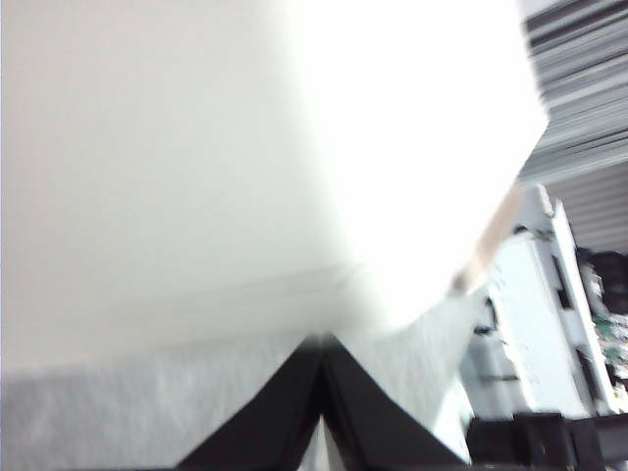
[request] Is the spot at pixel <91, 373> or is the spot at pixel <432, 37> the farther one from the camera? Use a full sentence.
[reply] From the camera's viewpoint, the farther of the spot at pixel <91, 373> and the spot at pixel <432, 37> is the spot at pixel <91, 373>.
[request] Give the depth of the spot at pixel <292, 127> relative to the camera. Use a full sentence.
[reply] Measured from the camera, the spot at pixel <292, 127> is 8.6cm away.
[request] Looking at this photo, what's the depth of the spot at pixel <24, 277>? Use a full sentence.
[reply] The scene depth at the spot at pixel <24, 277> is 12.3cm.
